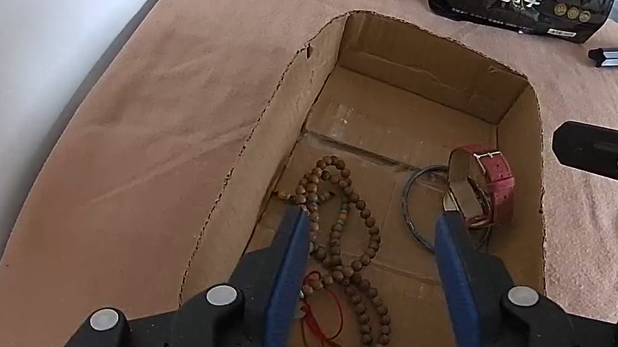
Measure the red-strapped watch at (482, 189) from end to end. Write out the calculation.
Real size ≈ 5.2 cm
Endpoints: (474, 145), (489, 224)
Size in the image = √((489 − 474)² + (224 − 145)²) = 80 px
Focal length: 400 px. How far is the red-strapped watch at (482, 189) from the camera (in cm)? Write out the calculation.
Depth = focal length × real size ÷ size in the image = 400 × 5.2 ÷ 80 = 26.0 cm
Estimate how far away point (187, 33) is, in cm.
33.9
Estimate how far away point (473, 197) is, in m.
0.26
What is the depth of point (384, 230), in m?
0.26
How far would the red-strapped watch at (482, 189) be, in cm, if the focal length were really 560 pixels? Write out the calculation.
Depth = focal length × real size ÷ size in the image = 560 × 5.2 ÷ 80 = 36.4 cm
